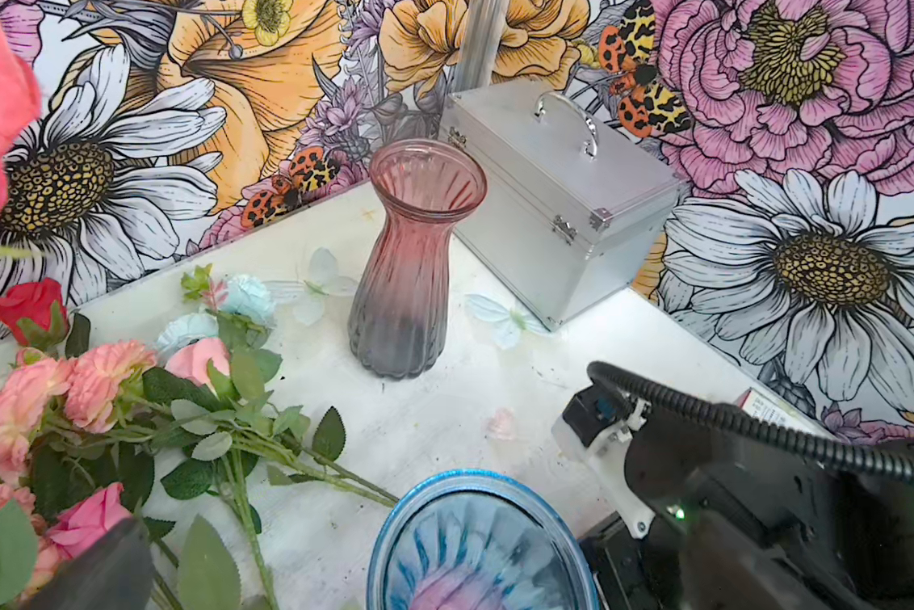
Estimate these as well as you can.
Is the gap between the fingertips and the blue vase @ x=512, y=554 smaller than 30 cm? Yes
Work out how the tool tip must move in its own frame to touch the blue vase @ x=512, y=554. Right: 4.4 cm, down: 16.3 cm, forward: 11.3 cm
